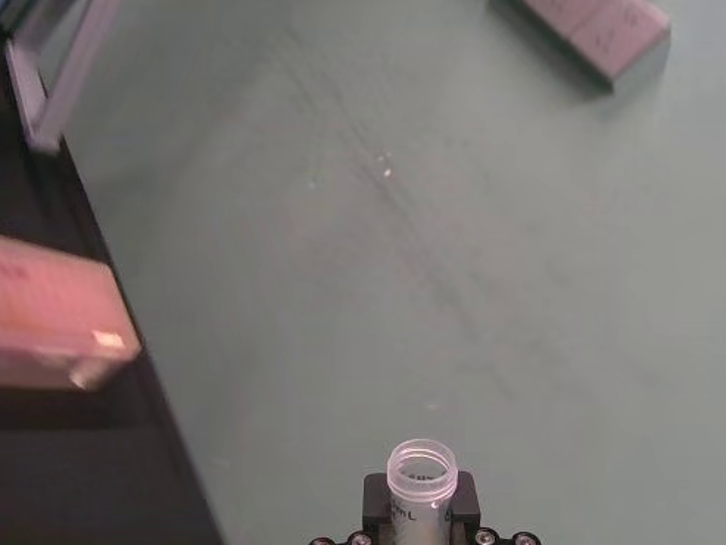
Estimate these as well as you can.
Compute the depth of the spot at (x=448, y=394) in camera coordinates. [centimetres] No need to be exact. 74 centimetres
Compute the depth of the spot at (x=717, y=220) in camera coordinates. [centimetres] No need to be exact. 62 centimetres
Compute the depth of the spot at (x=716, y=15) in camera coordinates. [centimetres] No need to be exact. 66 centimetres
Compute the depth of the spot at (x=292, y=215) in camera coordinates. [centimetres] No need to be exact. 92 centimetres
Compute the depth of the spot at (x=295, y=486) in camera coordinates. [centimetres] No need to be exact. 83 centimetres
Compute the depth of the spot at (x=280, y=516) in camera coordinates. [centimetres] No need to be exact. 84 centimetres
